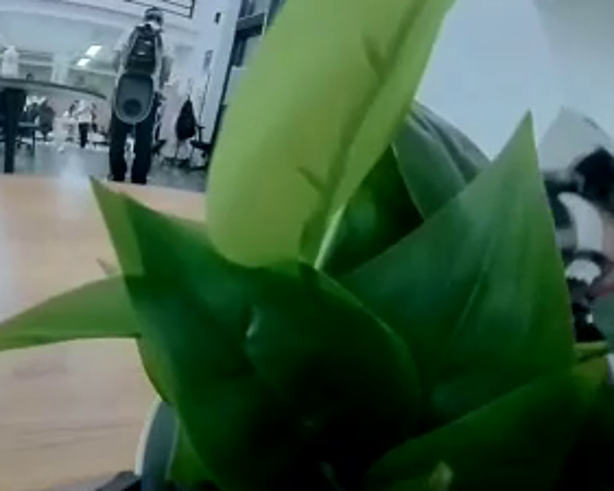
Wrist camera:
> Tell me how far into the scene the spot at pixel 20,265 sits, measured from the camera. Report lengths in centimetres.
about 26.1 cm
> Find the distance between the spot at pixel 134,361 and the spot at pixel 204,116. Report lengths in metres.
about 5.842 m
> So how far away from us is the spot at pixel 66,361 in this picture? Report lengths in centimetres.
about 17.6 cm
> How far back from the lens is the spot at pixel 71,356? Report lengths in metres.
about 0.182 m
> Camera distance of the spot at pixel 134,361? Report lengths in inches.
about 8.2 in
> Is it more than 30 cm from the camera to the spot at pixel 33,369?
nope
